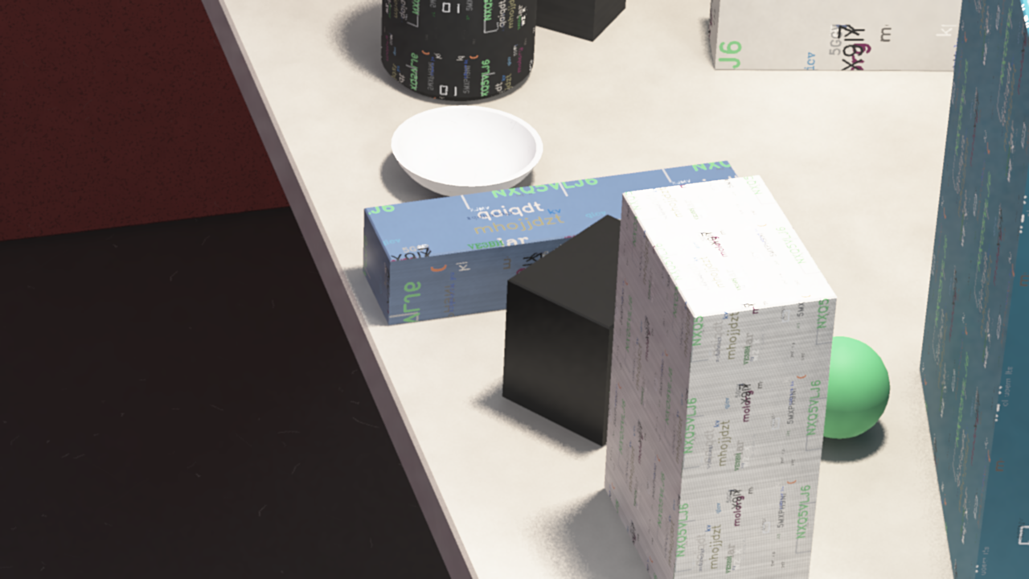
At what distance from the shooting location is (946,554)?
5.979ft

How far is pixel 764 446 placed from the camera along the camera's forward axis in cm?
173.6

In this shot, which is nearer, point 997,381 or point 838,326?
point 997,381

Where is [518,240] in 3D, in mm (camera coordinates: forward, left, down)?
(1955, -2, -24)

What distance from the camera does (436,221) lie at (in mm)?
1965

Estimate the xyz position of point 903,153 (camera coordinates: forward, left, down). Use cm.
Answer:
(210.8, -20.5, -7.1)

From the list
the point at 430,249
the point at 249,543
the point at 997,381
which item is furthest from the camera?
the point at 249,543

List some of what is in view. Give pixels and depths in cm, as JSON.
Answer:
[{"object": "box", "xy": [717, 383], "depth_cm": 170.9}]

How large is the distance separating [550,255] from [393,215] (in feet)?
0.36

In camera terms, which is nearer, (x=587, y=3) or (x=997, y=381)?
(x=997, y=381)

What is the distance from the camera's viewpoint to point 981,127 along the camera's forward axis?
175.7 cm

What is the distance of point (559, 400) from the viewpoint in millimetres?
1885

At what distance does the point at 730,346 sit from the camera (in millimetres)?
1700

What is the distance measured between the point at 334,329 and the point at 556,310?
5.550 feet

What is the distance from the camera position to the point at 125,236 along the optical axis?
11.981ft

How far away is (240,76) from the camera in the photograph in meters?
2.18

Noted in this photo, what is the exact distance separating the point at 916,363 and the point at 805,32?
0.28 m

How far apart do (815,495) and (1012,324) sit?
142mm
